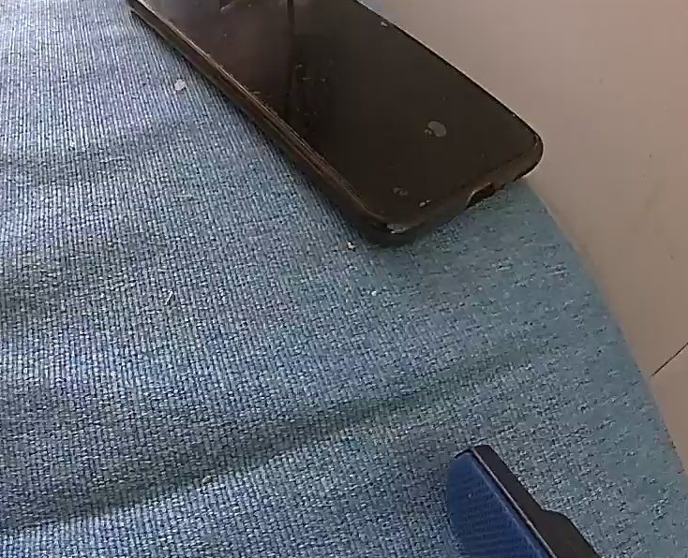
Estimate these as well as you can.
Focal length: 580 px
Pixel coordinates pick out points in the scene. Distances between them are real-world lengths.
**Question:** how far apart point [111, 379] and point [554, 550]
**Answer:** 9.4 centimeters

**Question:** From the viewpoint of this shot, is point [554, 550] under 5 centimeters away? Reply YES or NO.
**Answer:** NO

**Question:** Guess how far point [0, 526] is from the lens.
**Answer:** 9.0 centimeters

